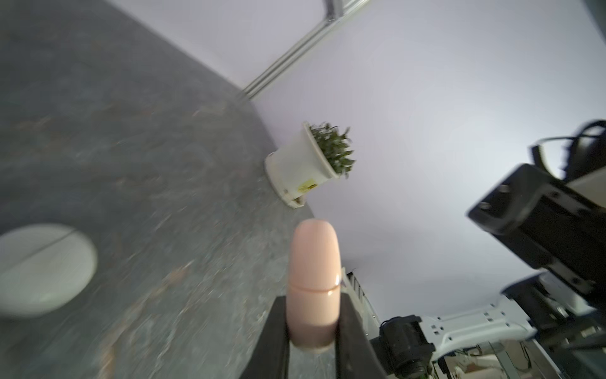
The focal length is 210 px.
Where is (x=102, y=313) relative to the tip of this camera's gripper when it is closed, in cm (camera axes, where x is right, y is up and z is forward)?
(-14.7, -3.5, 5.9)

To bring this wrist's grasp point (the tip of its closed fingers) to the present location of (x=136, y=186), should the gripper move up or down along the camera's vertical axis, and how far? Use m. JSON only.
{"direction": "up", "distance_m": 0.051}

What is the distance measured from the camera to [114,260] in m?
0.174

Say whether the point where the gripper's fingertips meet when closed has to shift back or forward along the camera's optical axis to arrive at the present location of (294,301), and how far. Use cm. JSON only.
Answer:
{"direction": "back", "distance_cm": 2.1}

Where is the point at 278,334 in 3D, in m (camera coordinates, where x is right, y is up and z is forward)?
(-0.009, -0.044, 0.068)

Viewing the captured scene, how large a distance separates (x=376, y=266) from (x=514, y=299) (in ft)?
1.237

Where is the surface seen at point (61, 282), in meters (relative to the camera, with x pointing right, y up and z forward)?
(-0.150, -0.055, 0.130)

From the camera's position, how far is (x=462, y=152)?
0.663 metres

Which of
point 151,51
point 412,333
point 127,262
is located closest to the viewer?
point 127,262

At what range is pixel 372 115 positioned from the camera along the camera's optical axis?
715mm

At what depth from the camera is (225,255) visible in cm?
28.3

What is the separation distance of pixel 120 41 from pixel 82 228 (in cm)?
28.8

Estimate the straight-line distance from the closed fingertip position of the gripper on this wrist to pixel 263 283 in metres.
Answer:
0.249

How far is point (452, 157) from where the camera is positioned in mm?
670

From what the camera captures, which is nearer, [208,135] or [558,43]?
[208,135]

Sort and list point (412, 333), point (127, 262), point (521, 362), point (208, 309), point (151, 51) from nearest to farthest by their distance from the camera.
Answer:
point (127, 262), point (208, 309), point (151, 51), point (412, 333), point (521, 362)

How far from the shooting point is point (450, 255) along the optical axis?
0.696 m

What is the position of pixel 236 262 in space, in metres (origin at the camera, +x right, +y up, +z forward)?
(-0.097, -0.098, 0.294)

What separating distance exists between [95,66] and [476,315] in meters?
0.708

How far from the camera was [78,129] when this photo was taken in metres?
0.200

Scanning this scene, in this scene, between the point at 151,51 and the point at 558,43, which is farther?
the point at 558,43

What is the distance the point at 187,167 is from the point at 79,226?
0.147 meters

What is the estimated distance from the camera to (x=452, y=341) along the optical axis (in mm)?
396

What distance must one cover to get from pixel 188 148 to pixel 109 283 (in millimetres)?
206

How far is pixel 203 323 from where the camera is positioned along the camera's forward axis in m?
0.212

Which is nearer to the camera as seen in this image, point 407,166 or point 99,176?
point 99,176

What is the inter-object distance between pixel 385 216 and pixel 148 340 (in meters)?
0.692
